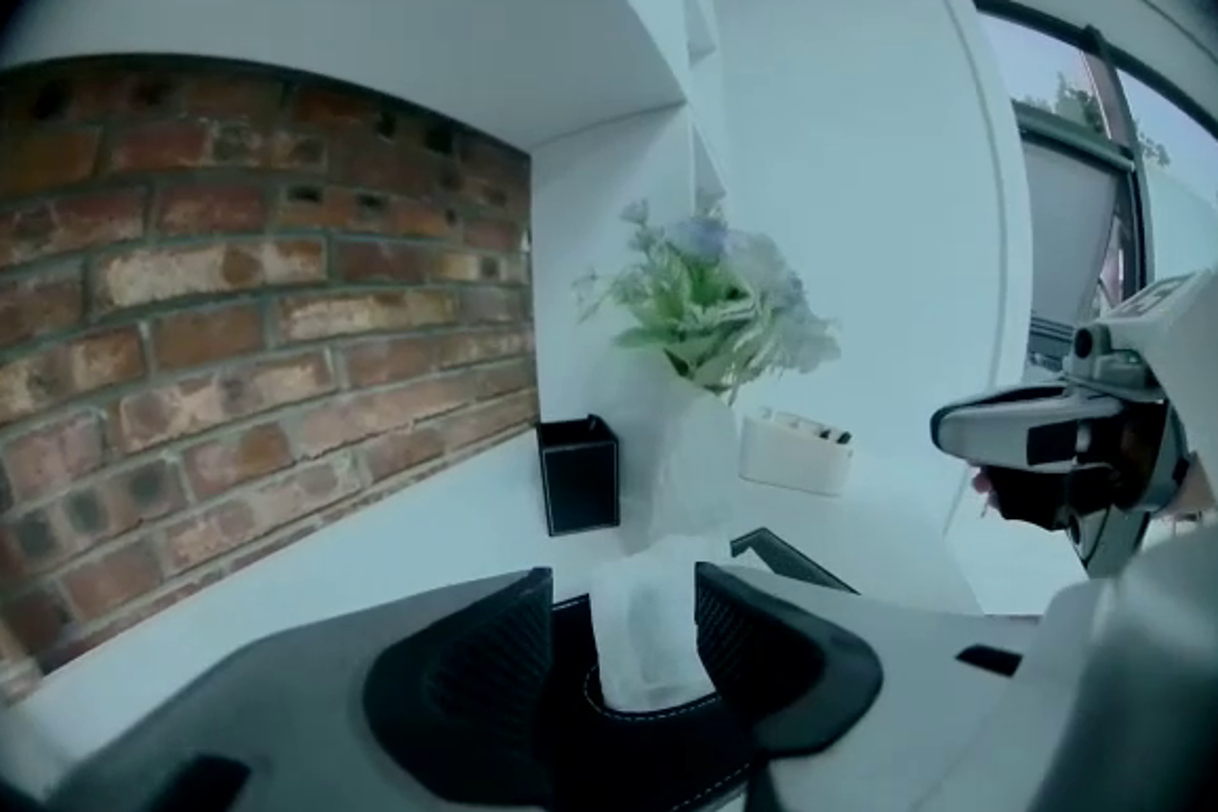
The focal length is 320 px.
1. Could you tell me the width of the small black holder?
~8.8 cm
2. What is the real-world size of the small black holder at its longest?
~14.2 cm
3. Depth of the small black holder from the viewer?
~34.9 cm
